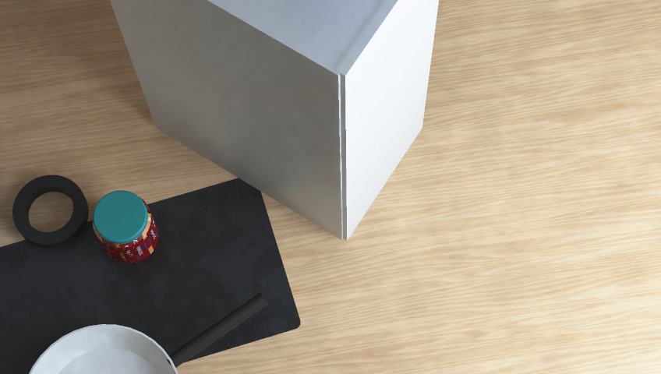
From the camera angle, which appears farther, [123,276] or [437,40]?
[437,40]

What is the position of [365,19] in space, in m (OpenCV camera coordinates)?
(0.040, -0.193, 1.524)

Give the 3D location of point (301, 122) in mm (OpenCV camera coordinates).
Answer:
(-38, -83, 1711)

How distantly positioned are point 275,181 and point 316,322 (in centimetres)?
22.7

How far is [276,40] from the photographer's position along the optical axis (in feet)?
4.979

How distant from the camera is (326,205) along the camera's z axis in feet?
6.438

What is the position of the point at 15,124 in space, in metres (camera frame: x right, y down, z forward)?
(-0.515, -0.102, 2.152)

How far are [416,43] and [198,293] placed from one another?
56.4 centimetres

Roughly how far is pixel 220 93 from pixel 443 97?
1.606 feet

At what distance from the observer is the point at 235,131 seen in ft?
6.261

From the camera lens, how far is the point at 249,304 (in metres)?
1.968

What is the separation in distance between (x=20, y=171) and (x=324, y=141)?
636mm

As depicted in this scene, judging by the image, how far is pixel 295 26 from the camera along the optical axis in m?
1.523

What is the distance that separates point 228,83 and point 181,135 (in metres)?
0.367

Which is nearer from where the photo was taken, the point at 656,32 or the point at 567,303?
the point at 567,303

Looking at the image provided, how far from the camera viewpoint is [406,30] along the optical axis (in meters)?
1.656

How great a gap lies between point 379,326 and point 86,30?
0.704 metres

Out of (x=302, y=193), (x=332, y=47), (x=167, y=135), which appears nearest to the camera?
(x=332, y=47)

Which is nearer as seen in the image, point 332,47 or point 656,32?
point 332,47

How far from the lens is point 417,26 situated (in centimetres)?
170.1

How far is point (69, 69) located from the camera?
2.185 m

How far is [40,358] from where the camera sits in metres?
1.971

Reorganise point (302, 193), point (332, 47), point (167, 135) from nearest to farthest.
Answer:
point (332, 47), point (302, 193), point (167, 135)
